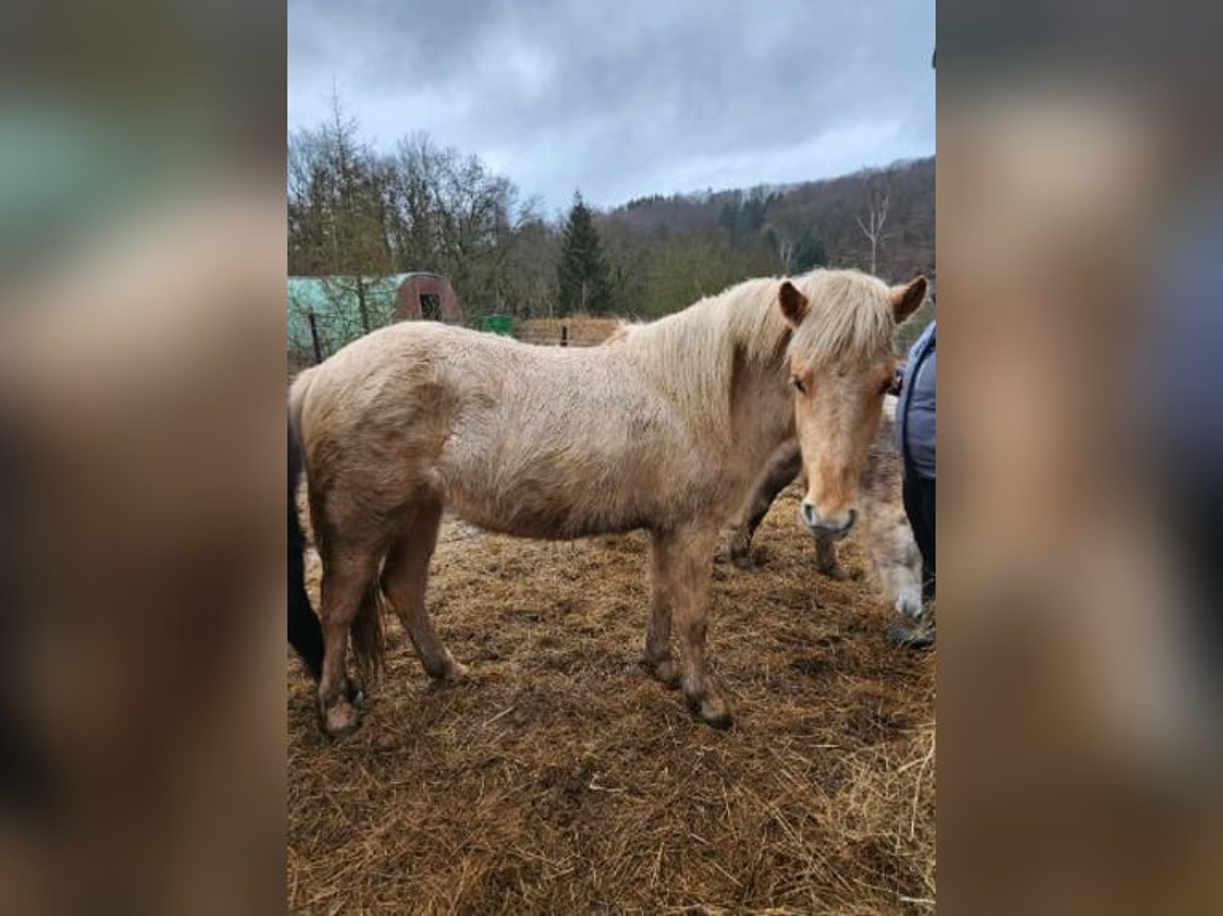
camera-to-palomino horse at [586, 454] distance: 1.94 meters
